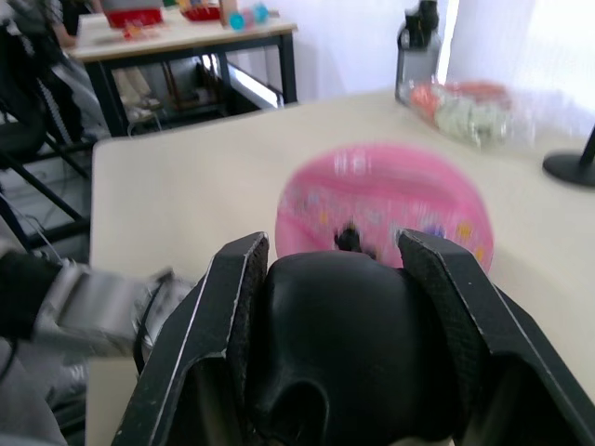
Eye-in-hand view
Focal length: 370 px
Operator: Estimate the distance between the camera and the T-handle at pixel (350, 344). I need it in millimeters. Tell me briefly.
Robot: About 64 millimeters from the camera.
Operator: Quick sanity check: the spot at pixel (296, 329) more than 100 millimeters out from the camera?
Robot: No
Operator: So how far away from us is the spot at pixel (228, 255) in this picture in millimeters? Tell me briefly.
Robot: 76 millimeters.
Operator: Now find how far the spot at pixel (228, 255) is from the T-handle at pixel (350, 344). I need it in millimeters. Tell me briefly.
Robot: The distance is about 31 millimeters.
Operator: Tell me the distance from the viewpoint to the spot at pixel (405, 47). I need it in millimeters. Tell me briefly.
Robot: The camera is 739 millimeters from the spot at pixel (405, 47).
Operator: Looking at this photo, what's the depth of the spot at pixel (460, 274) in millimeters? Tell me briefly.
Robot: Close to 67 millimeters.
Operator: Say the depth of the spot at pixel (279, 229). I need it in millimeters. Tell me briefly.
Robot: That's 314 millimeters.
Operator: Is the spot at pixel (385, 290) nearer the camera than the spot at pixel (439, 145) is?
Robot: Yes
